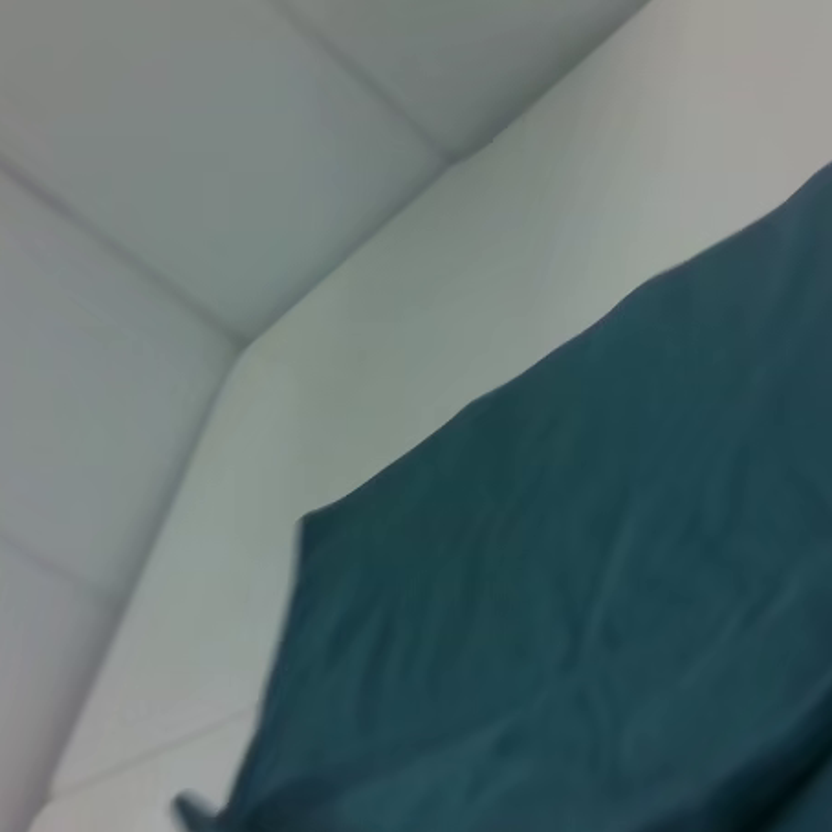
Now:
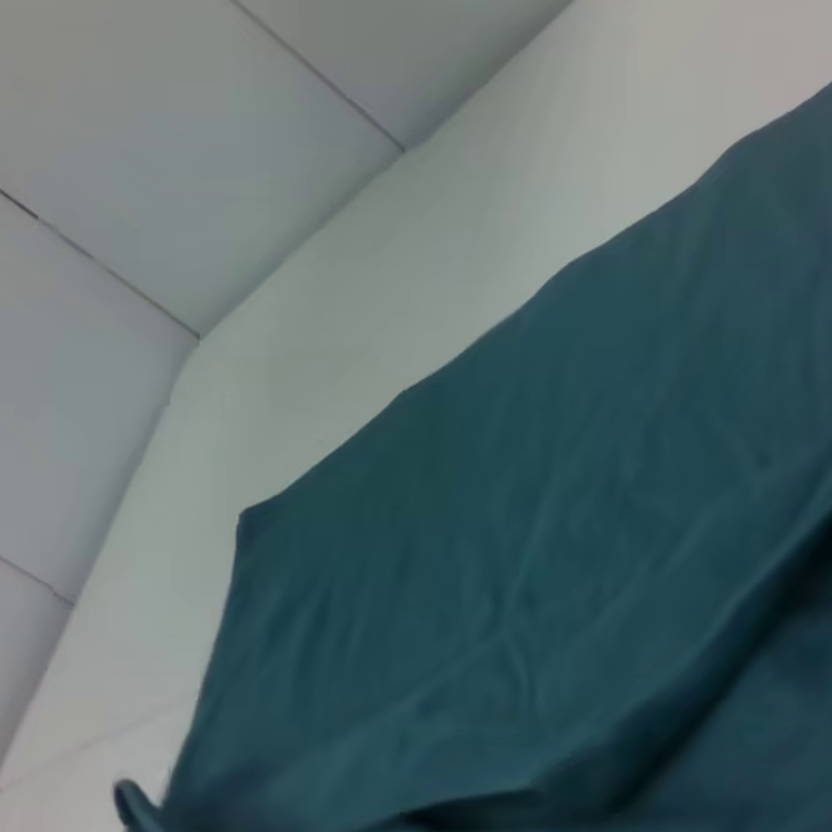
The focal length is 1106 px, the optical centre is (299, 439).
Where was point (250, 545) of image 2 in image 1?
[309, 552]
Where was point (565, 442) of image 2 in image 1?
[646, 473]
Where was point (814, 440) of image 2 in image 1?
out of view
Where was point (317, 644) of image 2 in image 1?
[382, 667]
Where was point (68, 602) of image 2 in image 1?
[118, 601]
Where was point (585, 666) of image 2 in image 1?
[674, 715]
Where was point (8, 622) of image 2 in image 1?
[59, 621]
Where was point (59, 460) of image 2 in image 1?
[110, 459]
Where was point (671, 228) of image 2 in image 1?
[758, 251]
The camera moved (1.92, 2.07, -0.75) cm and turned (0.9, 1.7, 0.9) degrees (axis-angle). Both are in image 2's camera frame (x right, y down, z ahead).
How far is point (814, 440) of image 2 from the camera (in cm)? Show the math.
Match in image 1: out of view, so can't triangulate
Depth: about 39.4 cm
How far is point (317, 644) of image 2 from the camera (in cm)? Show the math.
Match in image 1: (382, 667)
Lens distortion: small
Corrected for the turn = (382, 667) rotated by (-0.9, -1.7, -0.9) degrees = (353, 684)
Disparity in y = 684 - 644 = 40 px
Pixels from centre = 684 - 439 = 245 px
Depth = (focal length * move down - pixels from centre * move ahead) / disparity = (1106 * 2.07 - 245 * (-0.75)) / 40 = (2289.42 - (-183.75)) / 40 = 2473.17 / 40 = 61.8 cm
